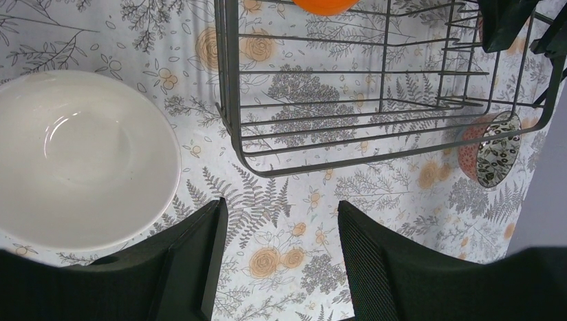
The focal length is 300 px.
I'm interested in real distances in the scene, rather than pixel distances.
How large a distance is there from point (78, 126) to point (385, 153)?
1.139ft

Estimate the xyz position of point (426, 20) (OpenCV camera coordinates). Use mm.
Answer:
(185, -181, 381)

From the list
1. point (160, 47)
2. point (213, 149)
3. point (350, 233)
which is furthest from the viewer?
point (213, 149)

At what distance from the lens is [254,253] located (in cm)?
34.0

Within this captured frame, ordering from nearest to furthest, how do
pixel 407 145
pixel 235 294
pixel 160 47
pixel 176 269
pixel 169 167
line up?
1. pixel 176 269
2. pixel 169 167
3. pixel 160 47
4. pixel 235 294
5. pixel 407 145

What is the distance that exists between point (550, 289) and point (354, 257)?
82mm

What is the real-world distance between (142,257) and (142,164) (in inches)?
7.49

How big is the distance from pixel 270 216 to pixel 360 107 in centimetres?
17.2

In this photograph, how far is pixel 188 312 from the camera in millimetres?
90

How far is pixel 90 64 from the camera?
226 millimetres

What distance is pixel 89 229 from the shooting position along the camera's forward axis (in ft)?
0.679

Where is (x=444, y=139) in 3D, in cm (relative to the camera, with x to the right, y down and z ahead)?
(25.3, -3.3, 46.1)

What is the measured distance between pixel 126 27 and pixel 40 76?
0.088 m

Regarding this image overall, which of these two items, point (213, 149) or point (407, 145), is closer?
point (213, 149)

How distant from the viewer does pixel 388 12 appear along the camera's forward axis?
34.9 centimetres

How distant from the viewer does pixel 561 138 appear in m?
0.651

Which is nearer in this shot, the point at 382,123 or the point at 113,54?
the point at 113,54

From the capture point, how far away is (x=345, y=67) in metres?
0.339

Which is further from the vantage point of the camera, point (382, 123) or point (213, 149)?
point (382, 123)

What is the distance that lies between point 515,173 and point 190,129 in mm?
657

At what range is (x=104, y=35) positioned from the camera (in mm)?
226

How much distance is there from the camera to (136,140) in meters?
0.248

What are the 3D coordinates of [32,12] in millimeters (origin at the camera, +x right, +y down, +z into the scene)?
(-173, -102, 205)
